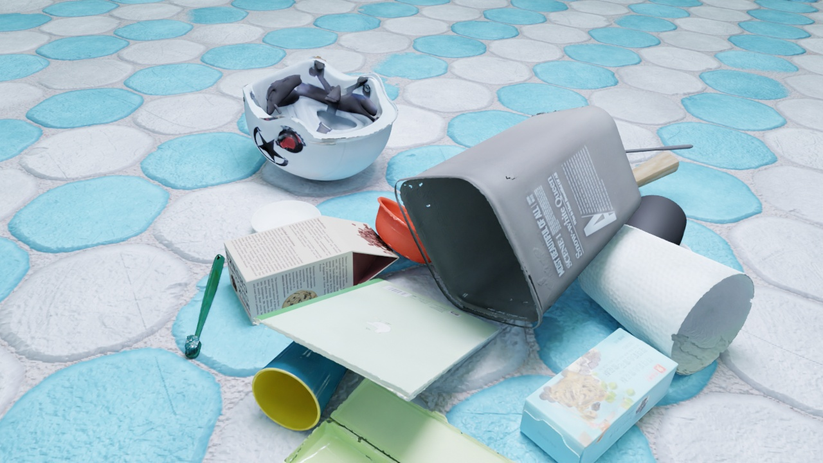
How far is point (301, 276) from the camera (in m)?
0.75
